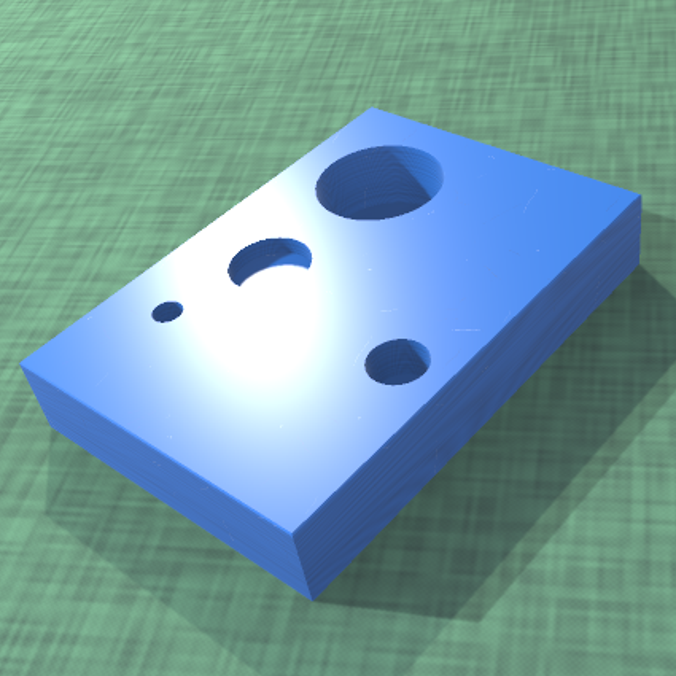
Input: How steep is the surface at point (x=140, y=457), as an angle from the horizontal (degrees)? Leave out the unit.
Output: 90
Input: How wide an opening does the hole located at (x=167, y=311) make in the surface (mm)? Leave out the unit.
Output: 11
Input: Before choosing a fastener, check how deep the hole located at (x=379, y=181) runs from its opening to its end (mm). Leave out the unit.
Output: 26
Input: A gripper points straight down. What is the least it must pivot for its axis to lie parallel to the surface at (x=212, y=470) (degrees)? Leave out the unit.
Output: 90
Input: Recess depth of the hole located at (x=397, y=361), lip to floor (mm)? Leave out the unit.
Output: 15
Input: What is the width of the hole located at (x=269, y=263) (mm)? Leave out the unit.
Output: 29
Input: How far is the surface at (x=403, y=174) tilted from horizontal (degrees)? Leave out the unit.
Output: 90
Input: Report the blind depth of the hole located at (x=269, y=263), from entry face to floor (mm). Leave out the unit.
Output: 7
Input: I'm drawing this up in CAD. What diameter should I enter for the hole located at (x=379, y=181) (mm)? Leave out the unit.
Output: 47
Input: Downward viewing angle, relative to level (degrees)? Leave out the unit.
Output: 41
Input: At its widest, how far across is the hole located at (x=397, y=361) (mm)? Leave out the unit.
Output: 20
